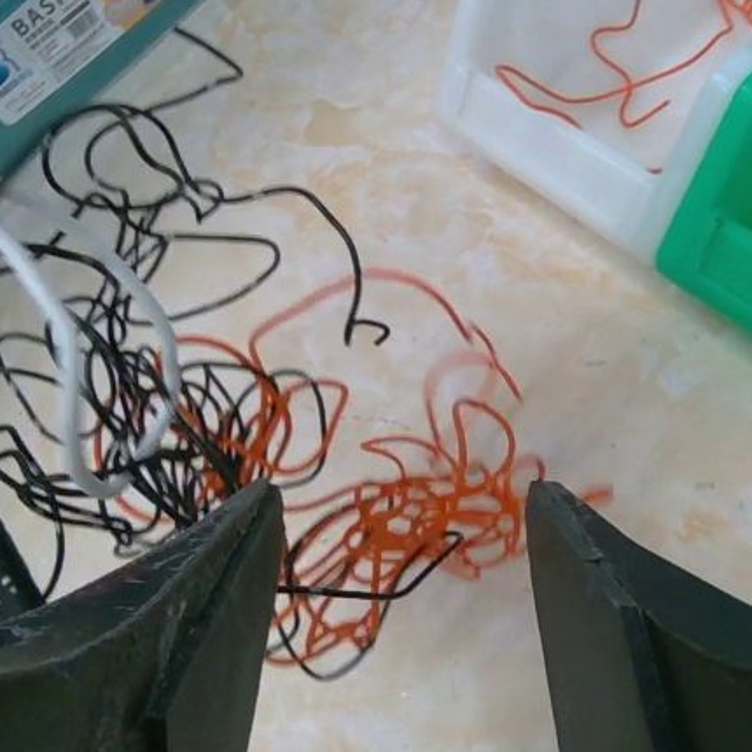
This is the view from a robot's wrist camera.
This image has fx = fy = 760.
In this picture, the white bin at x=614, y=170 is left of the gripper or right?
right
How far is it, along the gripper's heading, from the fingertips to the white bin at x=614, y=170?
0.154 meters
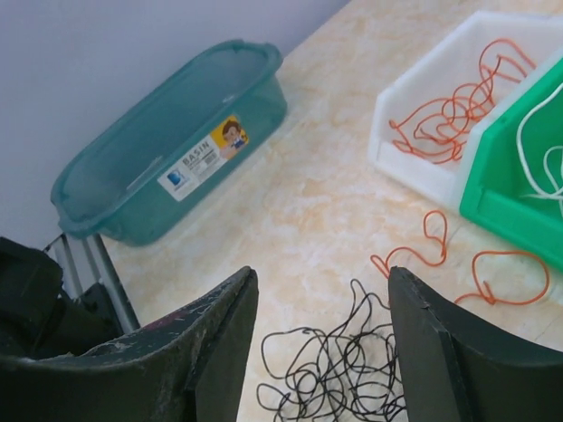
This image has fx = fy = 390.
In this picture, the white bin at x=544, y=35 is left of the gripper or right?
right
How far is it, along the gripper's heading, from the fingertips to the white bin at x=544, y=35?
0.252 meters
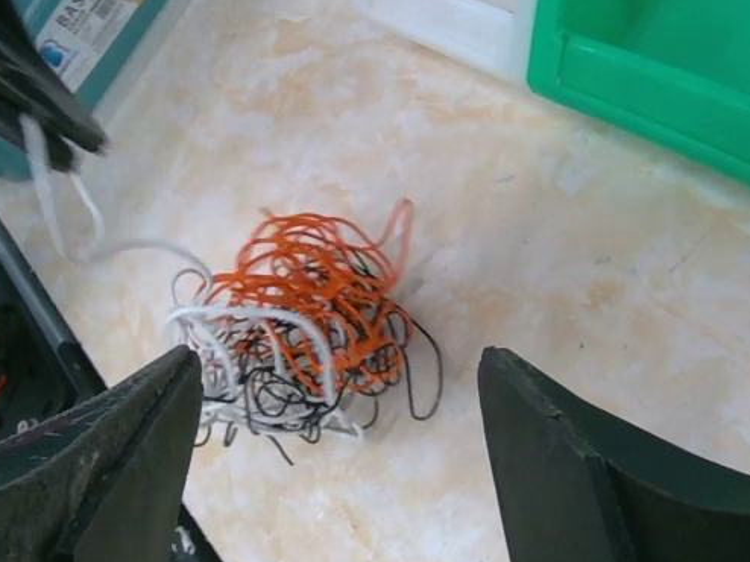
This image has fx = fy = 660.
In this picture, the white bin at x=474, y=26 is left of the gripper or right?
right
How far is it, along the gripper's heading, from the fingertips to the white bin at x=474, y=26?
0.189 meters
